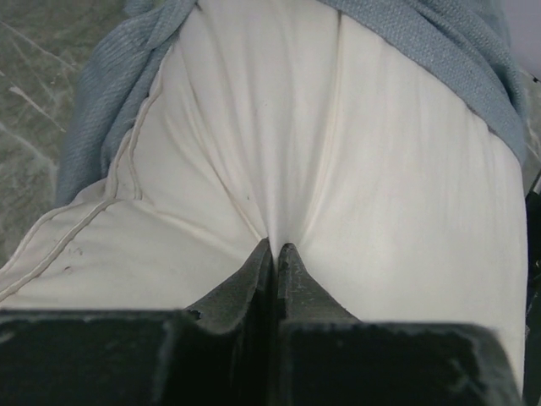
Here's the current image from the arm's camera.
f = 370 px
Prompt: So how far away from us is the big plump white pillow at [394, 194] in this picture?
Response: I'd estimate 0.179 m.

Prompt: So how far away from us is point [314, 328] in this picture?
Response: I'd estimate 0.033 m.

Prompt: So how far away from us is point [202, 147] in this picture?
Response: I'd estimate 0.168 m.

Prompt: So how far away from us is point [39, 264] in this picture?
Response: I'd estimate 0.152 m.

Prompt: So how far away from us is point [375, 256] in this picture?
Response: I'd estimate 0.167 m.

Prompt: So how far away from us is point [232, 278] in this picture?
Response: I'd estimate 0.103 m.

